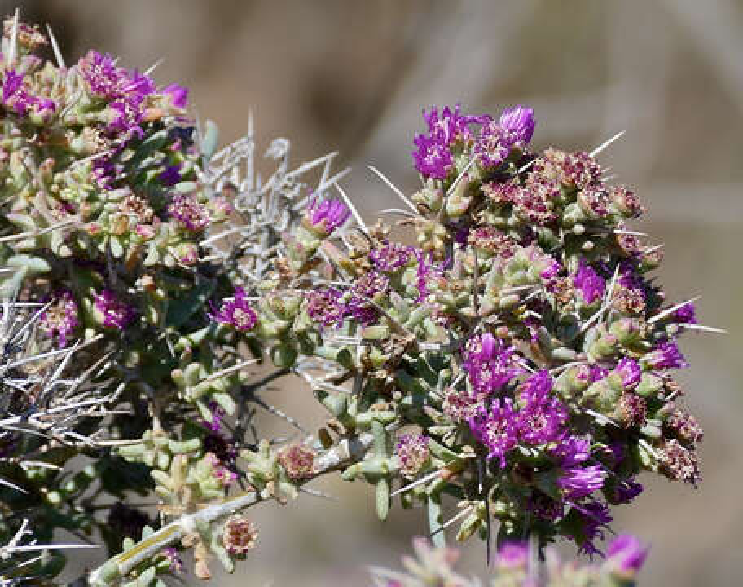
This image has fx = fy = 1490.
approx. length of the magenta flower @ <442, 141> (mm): 16
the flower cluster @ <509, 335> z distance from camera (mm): 304
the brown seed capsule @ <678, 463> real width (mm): 10
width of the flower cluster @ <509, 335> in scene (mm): 74
